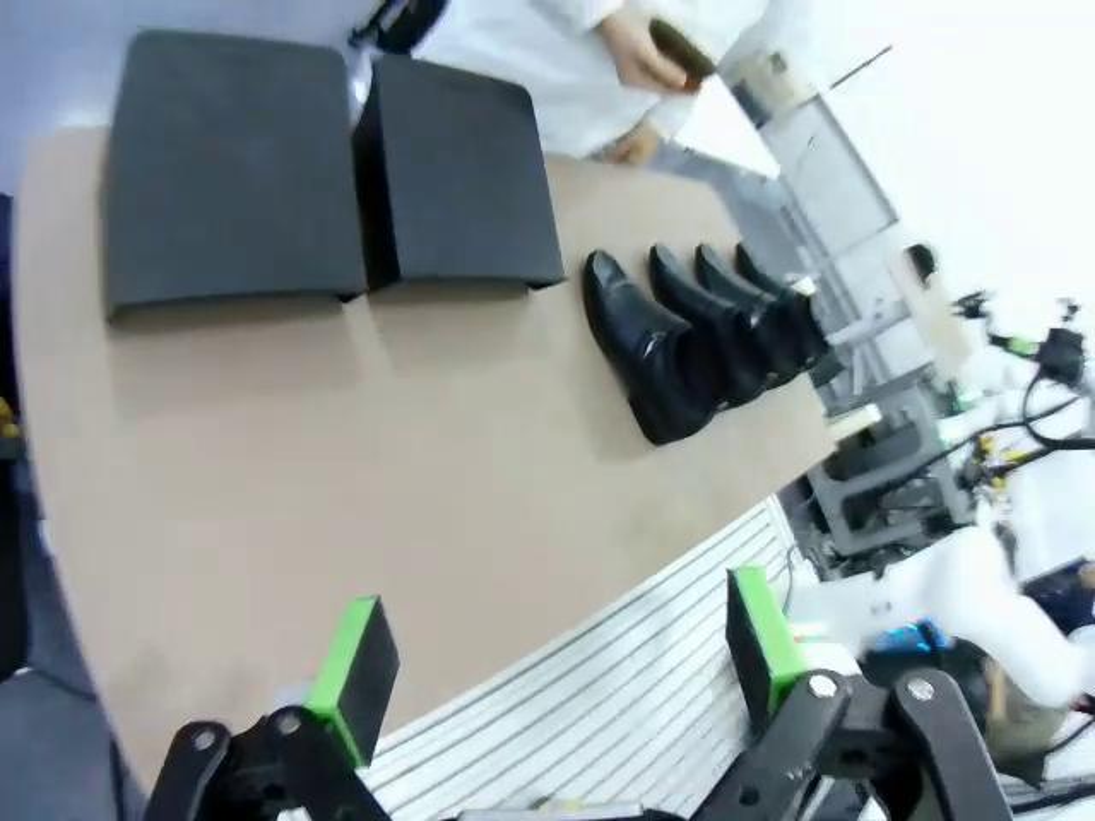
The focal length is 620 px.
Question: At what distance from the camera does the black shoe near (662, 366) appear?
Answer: around 73.5 centimeters

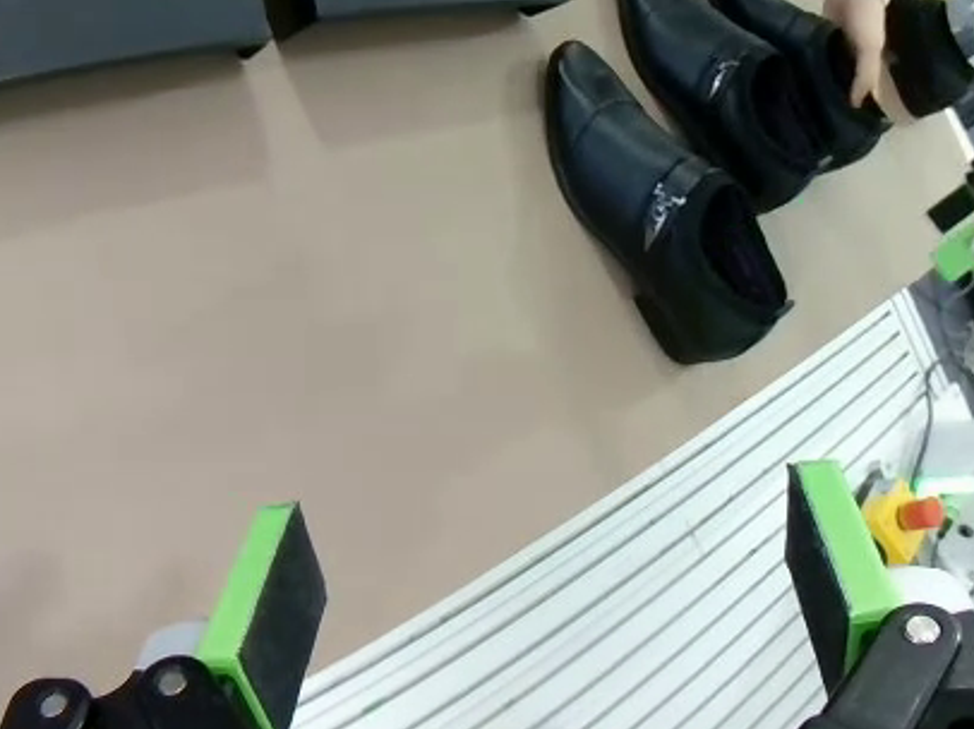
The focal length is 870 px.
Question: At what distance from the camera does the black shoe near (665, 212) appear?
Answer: around 60.9 centimeters

